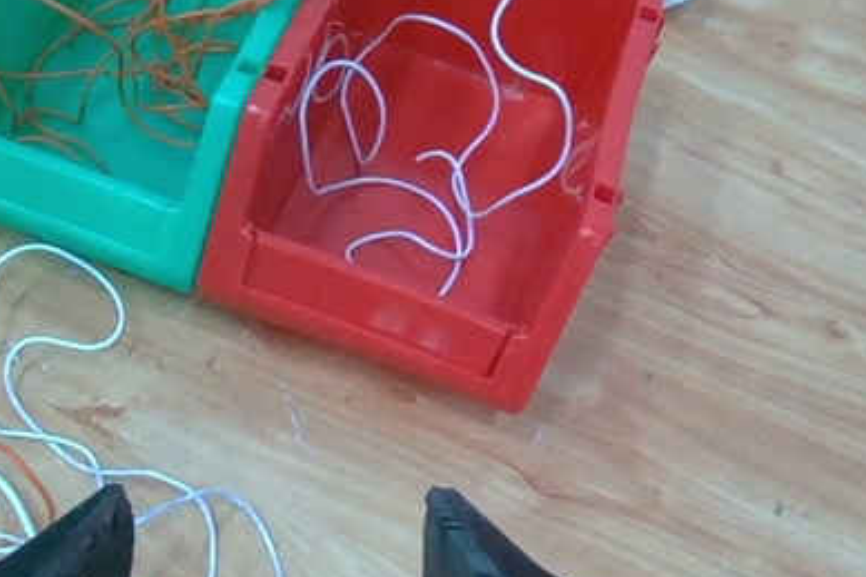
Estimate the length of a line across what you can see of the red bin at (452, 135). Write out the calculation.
True size ≈ 12.3 cm
Opposite edges: (267, 67), (622, 199)
Apparent size = √((622 − 267)² + (199 − 67)²) = 379 px
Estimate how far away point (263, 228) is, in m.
0.355
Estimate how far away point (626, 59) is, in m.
0.332
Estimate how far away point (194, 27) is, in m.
0.402
